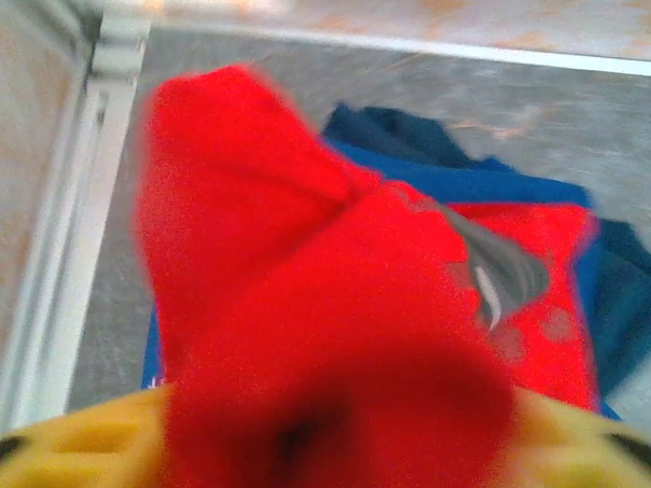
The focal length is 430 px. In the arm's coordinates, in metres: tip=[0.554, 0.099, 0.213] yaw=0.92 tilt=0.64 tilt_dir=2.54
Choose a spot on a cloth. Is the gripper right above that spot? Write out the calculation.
Cloth: at (615, 269)
Going straight down, the gripper lands at: (325, 335)
Error right in the picture ≈ 0.167 m
Error up in the picture ≈ 0.037 m
Picture right, in the arm's axes = (cos(yaw), sin(yaw)) = (cos(0.92), sin(0.92)) = (0.606, 0.796)
Picture up, in the arm's axes = (-sin(yaw), cos(yaw)) = (-0.796, 0.606)
Move = error right * picture right + error up * picture up = 0.167 * (0.606, 0.796) + 0.037 * (-0.796, 0.606) = (0.072, 0.155) m
Target = tip + move = (0.554, 0.099) + (0.072, 0.155) = (0.626, 0.254) m
Length of the move = sqrt(0.072^2 + 0.155^2) = 0.171 m
Lined up (within 0.02 m)? 0.171 >= 0.02, so no
